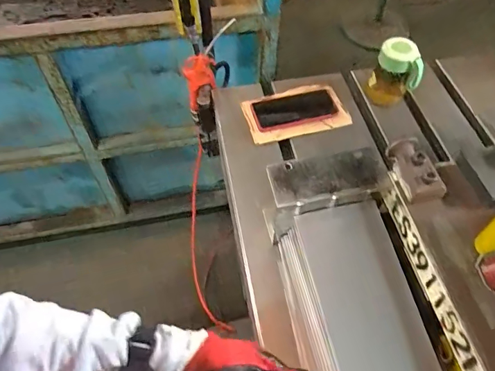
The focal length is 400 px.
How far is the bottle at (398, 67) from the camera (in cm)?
78.3
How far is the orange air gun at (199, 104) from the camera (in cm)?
87.4
